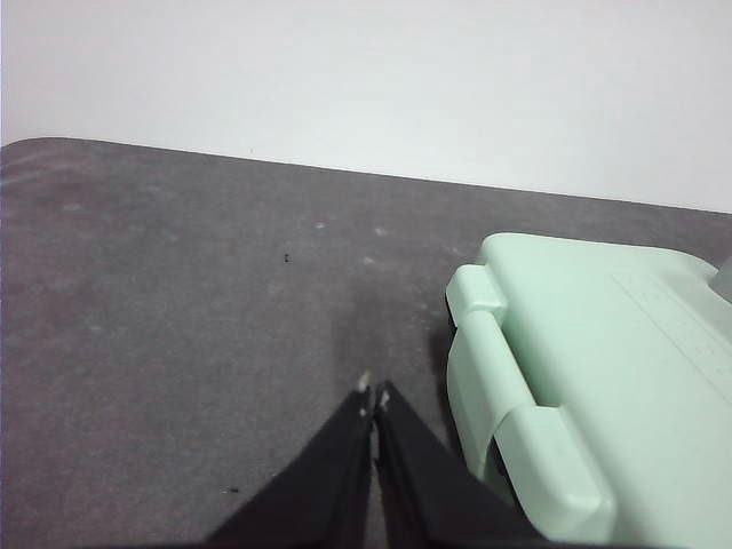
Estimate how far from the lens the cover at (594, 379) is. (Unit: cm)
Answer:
About 22.3 centimeters.
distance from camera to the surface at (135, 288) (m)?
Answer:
About 0.388 meters.
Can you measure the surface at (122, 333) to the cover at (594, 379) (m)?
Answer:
About 0.284 meters.
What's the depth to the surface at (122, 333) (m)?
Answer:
About 0.341 meters.
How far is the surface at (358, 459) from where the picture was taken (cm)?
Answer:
About 8.7 centimeters.
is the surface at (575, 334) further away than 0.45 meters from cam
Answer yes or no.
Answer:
No.
